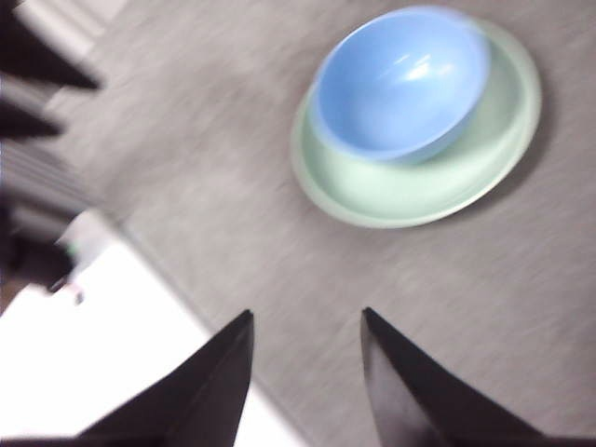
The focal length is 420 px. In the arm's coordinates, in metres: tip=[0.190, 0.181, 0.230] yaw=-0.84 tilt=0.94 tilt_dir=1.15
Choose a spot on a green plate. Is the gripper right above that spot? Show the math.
Green plate: pixel (373, 195)
Where the gripper would land: (451, 385)
Error right in the image ≈ -0.038 m
Error up in the image ≈ 0.152 m
Image right, in the arm's axes = (cos(yaw), sin(yaw)) = (cos(-0.84), sin(-0.84)) = (0.667, -0.745)
Image up, in the arm's axes = (-sin(yaw), cos(yaw)) = (0.745, 0.667)
Move = error right * image right + error up * image up = -0.038 * (0.667, -0.745) + 0.152 * (0.745, 0.667) = (0.088, 0.130) m
Target = tip + move = (0.190, 0.181) + (0.088, 0.130) = (0.278, 0.311) m
Distance to move = sqrt(0.088^2 + 0.130^2) = 0.157 m
Lined up (within 0.02 m)? 0.157 >= 0.02, so no
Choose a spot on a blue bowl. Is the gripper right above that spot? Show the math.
Blue bowl: pixel (400, 84)
Where the gripper would land: (451, 385)
Error right in the image ≈ -0.002 m
Error up in the image ≈ 0.250 m
Image right, in the arm's axes = (cos(yaw), sin(yaw)) = (cos(-0.84), sin(-0.84)) = (0.667, -0.745)
Image up, in the arm's axes = (-sin(yaw), cos(yaw)) = (0.745, 0.667)
Move = error right * image right + error up * image up = -0.002 * (0.667, -0.745) + 0.250 * (0.745, 0.667) = (0.185, 0.168) m
Target = tip + move = (0.190, 0.181) + (0.185, 0.168) = (0.375, 0.349) m
Distance to move = sqrt(0.185^2 + 0.168^2) = 0.250 m
Lined up (within 0.02 m)? 0.250 >= 0.02, so no
